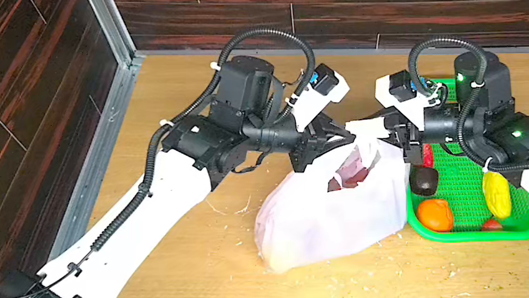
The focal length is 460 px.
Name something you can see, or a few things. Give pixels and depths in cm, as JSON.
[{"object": "dark purple fruit", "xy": [423, 181], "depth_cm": 92.6}, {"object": "orange fake fruit", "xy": [436, 215], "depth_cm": 86.7}]
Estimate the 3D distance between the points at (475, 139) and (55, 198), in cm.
85.1
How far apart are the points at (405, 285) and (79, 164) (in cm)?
76.6
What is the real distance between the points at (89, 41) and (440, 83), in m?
0.889
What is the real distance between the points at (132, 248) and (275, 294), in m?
0.459
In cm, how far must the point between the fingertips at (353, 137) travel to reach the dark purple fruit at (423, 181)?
29.4
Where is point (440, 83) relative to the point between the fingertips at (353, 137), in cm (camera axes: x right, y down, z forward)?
10.8, -8.0, -9.9
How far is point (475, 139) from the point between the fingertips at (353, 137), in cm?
18.6
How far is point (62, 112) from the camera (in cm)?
98.1
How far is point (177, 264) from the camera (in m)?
0.878
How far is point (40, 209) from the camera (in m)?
0.910
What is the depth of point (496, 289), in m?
0.847
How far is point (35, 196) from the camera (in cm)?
88.5
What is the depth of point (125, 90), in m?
1.179
